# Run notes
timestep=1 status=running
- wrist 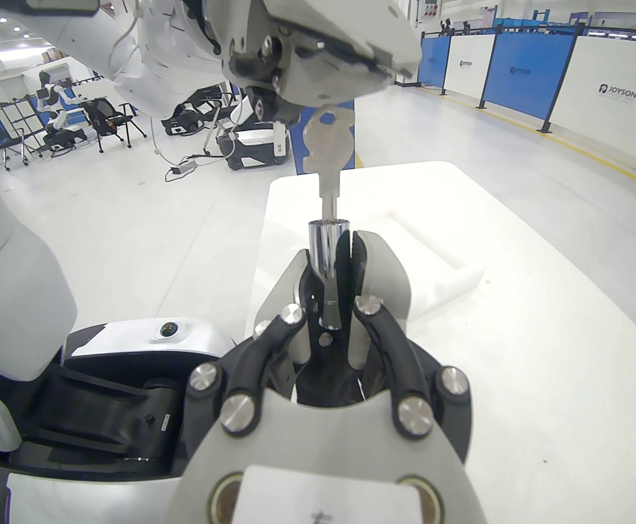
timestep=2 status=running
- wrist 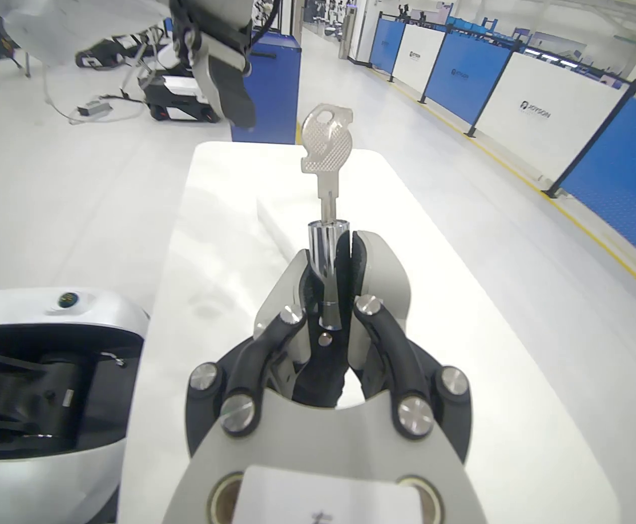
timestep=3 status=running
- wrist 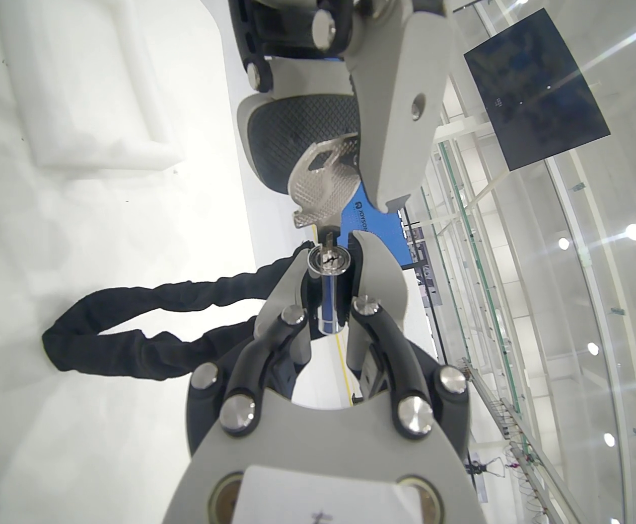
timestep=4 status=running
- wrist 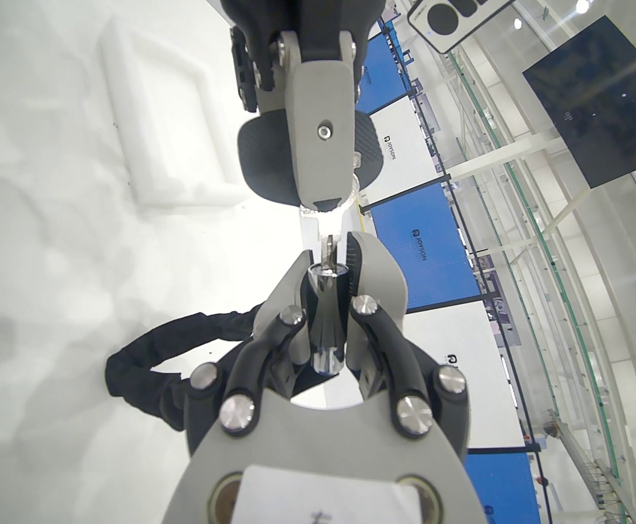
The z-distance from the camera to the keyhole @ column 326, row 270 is 11 cm.
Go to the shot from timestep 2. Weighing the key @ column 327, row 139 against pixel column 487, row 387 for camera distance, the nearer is the key @ column 327, row 139.
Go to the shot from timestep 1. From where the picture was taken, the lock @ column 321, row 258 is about 10 cm away.
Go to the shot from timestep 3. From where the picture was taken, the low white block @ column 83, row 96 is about 24 cm away.
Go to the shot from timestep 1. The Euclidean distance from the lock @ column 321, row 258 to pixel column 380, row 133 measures 356 cm.
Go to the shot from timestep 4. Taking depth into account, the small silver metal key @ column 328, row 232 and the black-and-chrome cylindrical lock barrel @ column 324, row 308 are 3 cm apart.
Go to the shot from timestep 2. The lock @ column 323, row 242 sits 10 cm from the camera.
